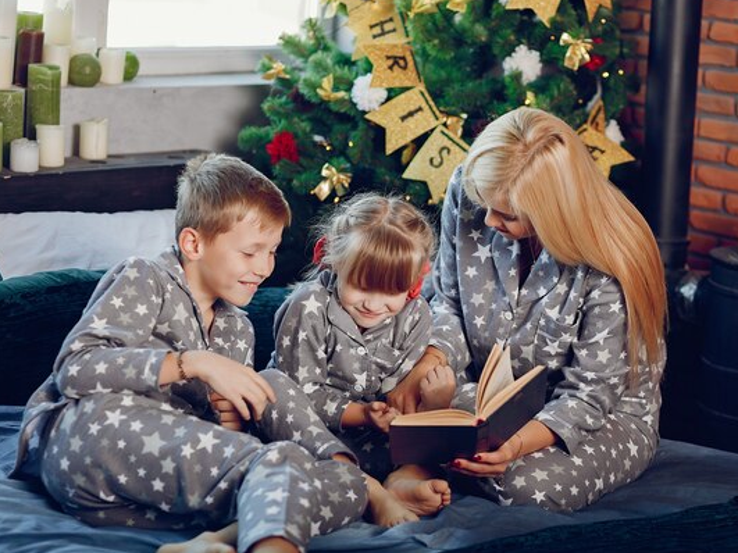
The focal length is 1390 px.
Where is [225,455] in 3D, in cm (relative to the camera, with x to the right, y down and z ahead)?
(-25, 32, 247)

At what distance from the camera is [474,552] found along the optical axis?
2.31 meters

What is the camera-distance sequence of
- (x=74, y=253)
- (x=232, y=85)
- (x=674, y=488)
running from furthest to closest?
(x=232, y=85) → (x=74, y=253) → (x=674, y=488)

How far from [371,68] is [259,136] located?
0.40m

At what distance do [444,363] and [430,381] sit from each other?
5.9 inches

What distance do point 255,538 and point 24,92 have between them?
2046mm

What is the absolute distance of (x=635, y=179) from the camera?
164 inches

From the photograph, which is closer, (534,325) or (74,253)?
(534,325)

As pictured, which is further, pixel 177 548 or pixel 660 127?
pixel 660 127

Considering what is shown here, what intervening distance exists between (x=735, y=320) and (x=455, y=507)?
138 cm

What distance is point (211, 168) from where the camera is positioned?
9.02 ft

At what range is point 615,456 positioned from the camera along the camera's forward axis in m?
2.87

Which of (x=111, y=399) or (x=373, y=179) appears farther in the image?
(x=373, y=179)

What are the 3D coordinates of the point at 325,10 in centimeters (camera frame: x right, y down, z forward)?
(-14, -84, 440)

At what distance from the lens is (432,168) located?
3.95 metres

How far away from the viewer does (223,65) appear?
4.50 metres

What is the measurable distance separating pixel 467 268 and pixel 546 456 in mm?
530

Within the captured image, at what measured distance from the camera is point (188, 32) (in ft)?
14.5

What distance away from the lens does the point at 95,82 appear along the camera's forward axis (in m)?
4.03

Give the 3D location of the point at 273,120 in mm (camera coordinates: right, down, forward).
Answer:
(-292, -476, 4240)

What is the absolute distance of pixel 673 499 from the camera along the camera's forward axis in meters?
2.78

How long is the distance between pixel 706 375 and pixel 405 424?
1.58 m

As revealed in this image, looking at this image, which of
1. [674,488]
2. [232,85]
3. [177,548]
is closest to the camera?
[177,548]
